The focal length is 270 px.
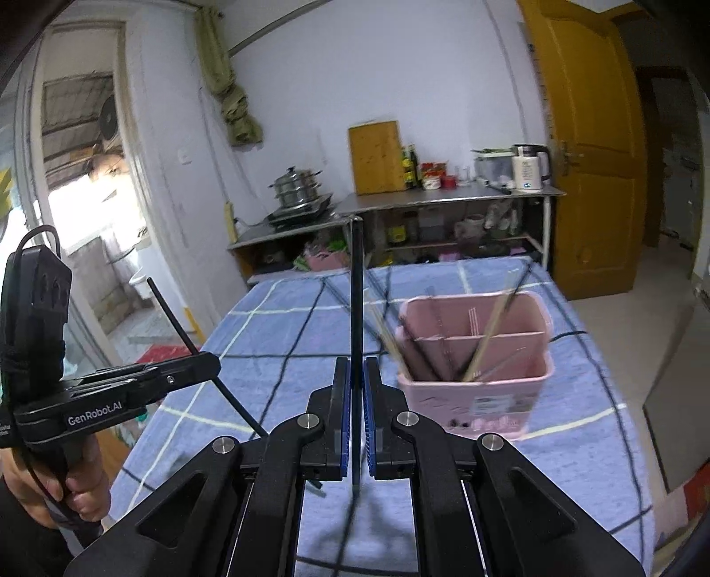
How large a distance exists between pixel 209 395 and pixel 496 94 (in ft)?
6.31

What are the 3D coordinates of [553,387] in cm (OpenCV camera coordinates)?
(26.3, 11.6, 27.5)

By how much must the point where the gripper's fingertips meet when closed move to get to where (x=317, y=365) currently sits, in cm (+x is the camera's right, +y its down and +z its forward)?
(-5.9, 7.1, 30.6)

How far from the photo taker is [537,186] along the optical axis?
1003mm

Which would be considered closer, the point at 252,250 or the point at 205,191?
the point at 205,191

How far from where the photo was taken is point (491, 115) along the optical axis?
3.966ft

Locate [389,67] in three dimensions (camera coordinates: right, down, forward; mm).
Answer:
(215, -1378, 1179)

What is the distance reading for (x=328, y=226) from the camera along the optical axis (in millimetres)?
1305

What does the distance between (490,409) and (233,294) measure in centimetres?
154.0

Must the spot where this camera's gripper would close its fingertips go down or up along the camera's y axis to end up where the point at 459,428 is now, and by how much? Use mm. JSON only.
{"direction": "down", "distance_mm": 104}

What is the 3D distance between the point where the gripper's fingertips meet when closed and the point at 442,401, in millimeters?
148

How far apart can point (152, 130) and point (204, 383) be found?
126.3cm

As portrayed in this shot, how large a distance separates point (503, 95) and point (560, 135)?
0.48 meters

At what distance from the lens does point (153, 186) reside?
38.59 inches

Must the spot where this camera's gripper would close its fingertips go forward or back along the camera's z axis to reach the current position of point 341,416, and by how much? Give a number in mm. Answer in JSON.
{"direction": "back", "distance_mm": 47}

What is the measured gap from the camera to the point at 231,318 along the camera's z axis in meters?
0.64

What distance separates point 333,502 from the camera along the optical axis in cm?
23.6

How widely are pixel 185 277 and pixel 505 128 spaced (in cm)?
202.7

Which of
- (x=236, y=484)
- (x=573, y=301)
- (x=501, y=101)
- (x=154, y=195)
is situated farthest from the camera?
(x=573, y=301)

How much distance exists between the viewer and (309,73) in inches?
49.70

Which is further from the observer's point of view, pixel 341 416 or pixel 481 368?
pixel 481 368

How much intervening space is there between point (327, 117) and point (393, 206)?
0.80 metres

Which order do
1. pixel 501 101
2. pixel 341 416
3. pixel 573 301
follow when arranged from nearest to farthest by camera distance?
1. pixel 341 416
2. pixel 501 101
3. pixel 573 301

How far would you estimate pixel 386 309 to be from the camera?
52.7 cm

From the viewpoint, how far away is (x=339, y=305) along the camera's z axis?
583mm

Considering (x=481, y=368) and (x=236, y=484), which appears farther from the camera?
(x=481, y=368)

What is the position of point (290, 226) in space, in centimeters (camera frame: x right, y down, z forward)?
(-33.1, -38.2, 138.2)
